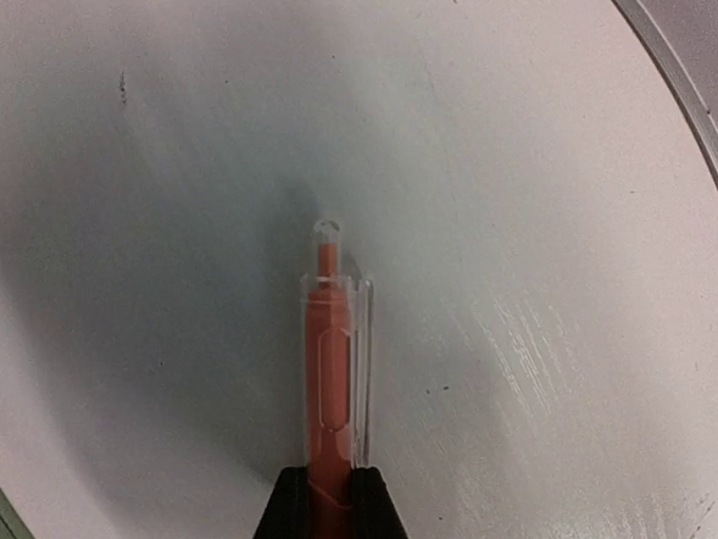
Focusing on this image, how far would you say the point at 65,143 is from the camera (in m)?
0.093

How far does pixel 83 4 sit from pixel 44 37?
0.054 feet

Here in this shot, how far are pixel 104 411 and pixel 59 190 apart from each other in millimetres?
62

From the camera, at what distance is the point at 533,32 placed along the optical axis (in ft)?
0.319

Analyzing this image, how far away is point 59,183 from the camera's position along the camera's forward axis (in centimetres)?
9.3

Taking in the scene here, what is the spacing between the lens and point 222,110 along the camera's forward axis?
0.310 ft

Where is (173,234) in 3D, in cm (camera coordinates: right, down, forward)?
(-4.5, -0.9, 9.4)

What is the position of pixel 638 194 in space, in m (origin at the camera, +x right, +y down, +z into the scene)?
(0.079, -0.021, 0.099)

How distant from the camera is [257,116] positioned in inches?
3.74

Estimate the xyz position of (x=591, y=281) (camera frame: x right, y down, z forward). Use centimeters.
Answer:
(6.1, 0.3, 9.9)

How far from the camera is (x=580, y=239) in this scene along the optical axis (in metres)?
0.098

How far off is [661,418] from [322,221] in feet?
0.383

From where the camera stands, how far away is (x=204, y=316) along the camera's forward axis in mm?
95

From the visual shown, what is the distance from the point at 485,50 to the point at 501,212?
0.044m

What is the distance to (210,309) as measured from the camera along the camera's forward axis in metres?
0.095

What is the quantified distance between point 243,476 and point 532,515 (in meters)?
0.082

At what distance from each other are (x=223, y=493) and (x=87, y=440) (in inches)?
1.67

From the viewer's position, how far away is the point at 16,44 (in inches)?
3.59
